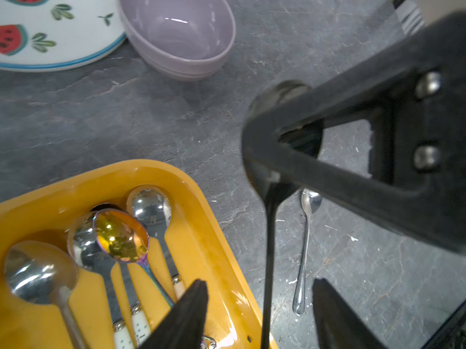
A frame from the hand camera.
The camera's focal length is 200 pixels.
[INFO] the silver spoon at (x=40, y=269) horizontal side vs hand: left
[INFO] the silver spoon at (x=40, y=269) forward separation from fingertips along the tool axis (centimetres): 4
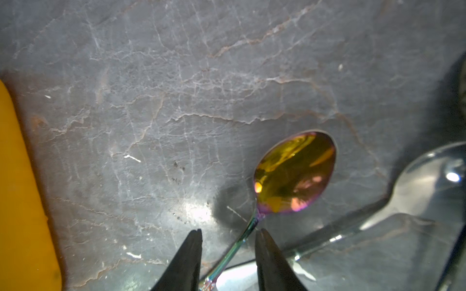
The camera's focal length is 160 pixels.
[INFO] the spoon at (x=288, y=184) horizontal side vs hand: right
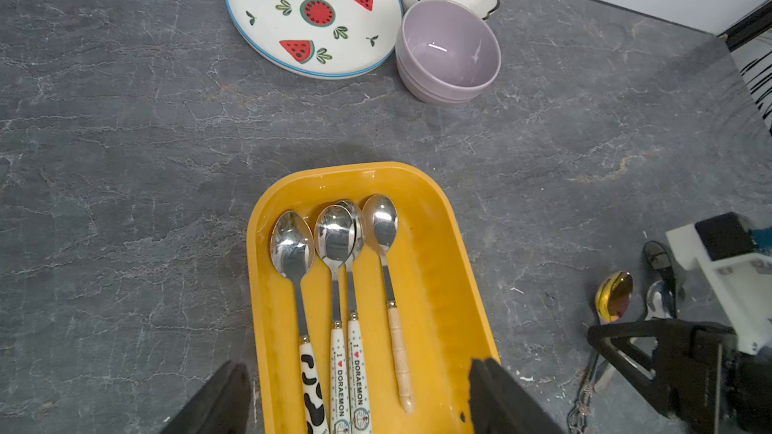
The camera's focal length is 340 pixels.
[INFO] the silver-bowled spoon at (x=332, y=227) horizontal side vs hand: left
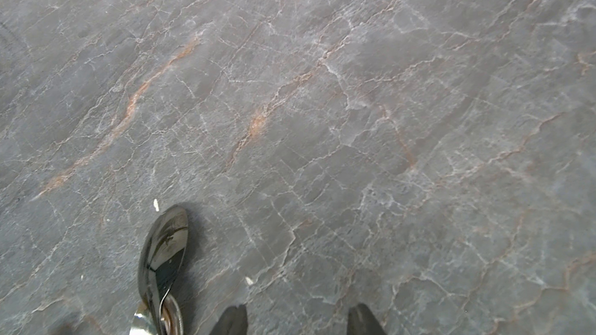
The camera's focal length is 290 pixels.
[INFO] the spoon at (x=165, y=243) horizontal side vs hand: left
